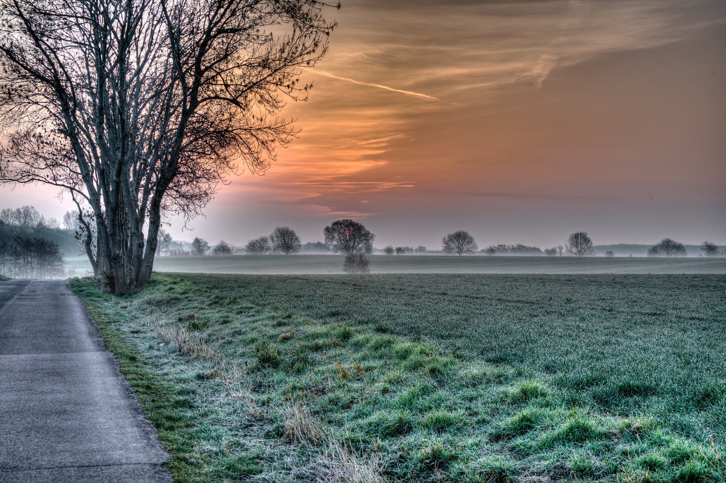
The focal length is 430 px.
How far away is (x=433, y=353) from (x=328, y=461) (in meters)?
4.30

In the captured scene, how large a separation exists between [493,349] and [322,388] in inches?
160

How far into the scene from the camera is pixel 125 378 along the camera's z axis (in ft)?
27.2

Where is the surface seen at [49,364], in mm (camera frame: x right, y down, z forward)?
(-6457, 2543, 8945)

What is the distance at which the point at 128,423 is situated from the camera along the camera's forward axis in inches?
237

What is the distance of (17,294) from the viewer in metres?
21.5

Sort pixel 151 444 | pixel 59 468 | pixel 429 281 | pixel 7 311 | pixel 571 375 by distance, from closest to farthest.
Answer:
pixel 59 468 < pixel 151 444 < pixel 571 375 < pixel 7 311 < pixel 429 281

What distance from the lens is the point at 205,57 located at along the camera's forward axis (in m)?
21.7

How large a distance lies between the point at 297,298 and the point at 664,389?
48.6ft

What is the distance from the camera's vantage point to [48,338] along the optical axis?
11539mm

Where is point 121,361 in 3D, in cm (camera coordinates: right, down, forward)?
(-527, 262, 948)

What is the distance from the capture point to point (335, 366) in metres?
8.62

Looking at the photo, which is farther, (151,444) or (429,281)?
(429,281)

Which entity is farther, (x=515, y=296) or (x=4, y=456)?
(x=515, y=296)

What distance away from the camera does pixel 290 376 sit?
8.44 metres

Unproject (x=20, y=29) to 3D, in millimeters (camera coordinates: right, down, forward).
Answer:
(-14958, -9272, 18938)

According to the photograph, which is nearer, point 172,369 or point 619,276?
point 172,369

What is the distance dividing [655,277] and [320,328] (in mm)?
32986

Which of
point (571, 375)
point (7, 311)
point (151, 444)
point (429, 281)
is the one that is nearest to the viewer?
point (151, 444)

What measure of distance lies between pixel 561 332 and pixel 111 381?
10.6m

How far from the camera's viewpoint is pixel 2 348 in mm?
10359

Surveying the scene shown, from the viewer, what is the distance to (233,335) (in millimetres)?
12289

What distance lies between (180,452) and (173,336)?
23.3 feet
